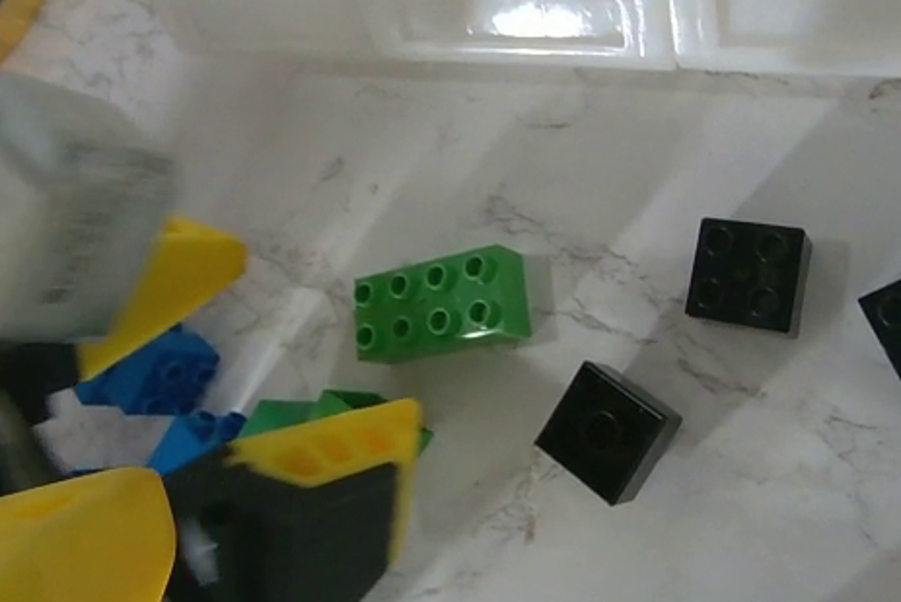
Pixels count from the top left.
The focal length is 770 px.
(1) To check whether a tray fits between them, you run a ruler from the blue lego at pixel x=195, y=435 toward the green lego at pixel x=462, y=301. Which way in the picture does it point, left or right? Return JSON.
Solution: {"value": "right"}
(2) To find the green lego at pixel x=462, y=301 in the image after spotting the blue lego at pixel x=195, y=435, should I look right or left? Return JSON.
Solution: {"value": "right"}
